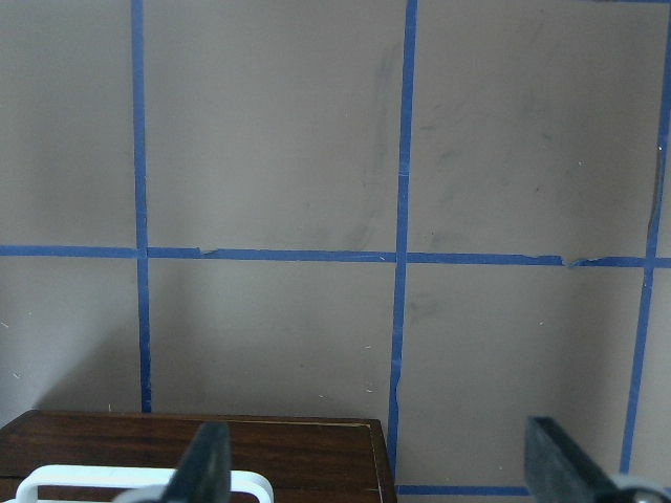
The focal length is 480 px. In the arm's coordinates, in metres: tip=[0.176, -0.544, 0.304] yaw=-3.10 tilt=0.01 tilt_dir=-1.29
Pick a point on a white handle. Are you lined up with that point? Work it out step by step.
White handle: at (73, 476)
Where the gripper would land: (352, 286)
Error right in the picture ≈ -0.187 m
Error up in the picture ≈ -0.098 m
Picture right, in the arm's axes = (cos(yaw), sin(yaw)) = (cos(-3.10), sin(-3.10)) = (-0.999, -0.042)
Picture up, in the arm's axes = (-sin(yaw), cos(yaw)) = (0.042, -0.999)
Move = error right · picture right + error up · picture up = -0.187 · (-0.999, -0.042) + (-0.098) · (0.042, -0.999) = (0.183, 0.106) m
Target = tip + move = (0.176, -0.544) + (0.183, 0.106) = (0.359, -0.438) m
Distance to move = √(0.183² + 0.106²) = 0.211 m
Lined up (within 0.02 m)? 0.211 ≥ 0.02, so no
